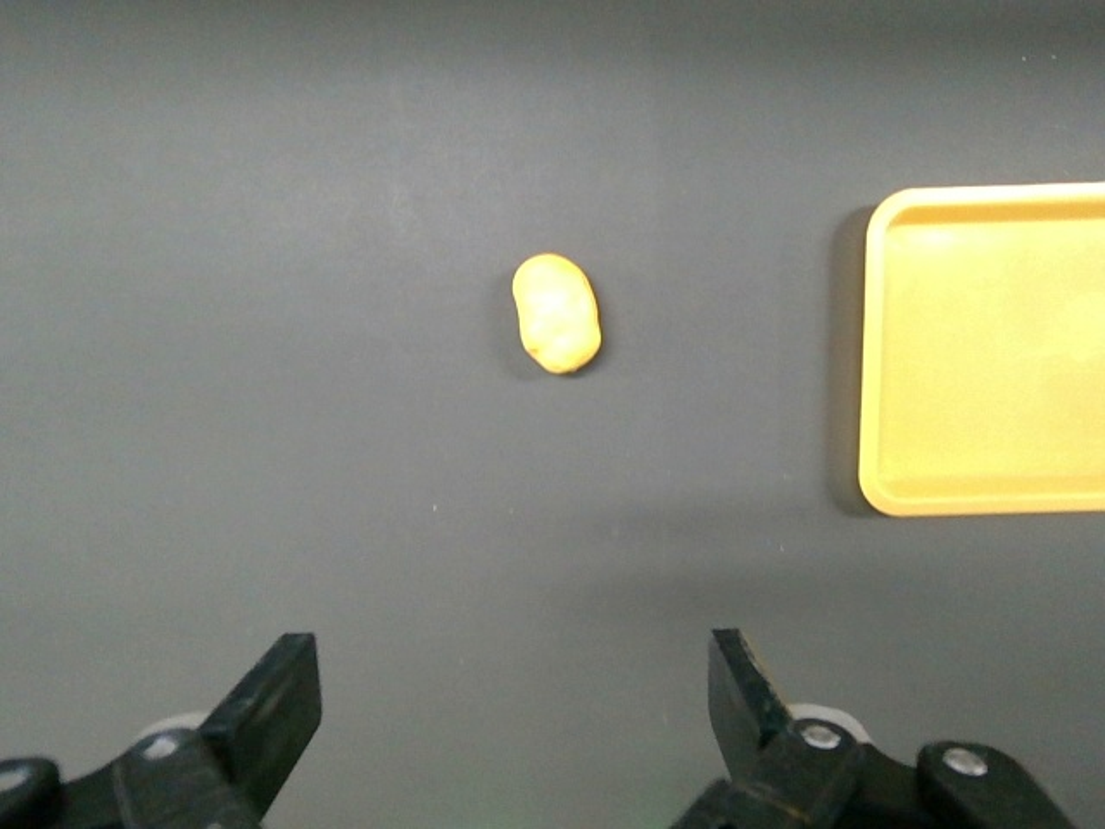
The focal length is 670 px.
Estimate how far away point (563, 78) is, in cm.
53.4
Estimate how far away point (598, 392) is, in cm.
57.0
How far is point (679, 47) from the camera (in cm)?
53.0
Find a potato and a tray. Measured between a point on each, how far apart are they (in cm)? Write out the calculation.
Potato: at (555, 297), depth ≈ 51.3 cm
Tray: at (985, 303), depth ≈ 55.1 cm
Difference in the image plane ≈ 35.7 cm
Depth difference = 55.1 − 51.3 = 3.8 cm
Straight-line distance = √(difference in the image plane² + depth difference²) = √(35.7² + 3.8²) = 35.9 cm
